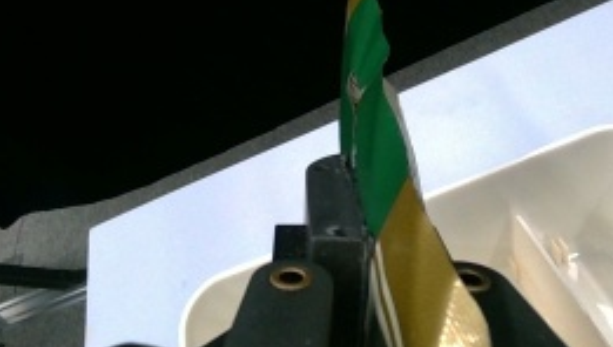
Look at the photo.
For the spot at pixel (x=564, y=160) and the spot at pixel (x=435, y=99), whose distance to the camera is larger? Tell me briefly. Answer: The spot at pixel (x=435, y=99) lies farther out.
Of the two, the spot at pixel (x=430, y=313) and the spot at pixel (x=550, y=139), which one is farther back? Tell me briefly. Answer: The farther one is the spot at pixel (x=550, y=139).
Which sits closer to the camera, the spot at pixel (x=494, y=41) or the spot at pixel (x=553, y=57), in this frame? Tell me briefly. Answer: The spot at pixel (x=553, y=57) is closest.
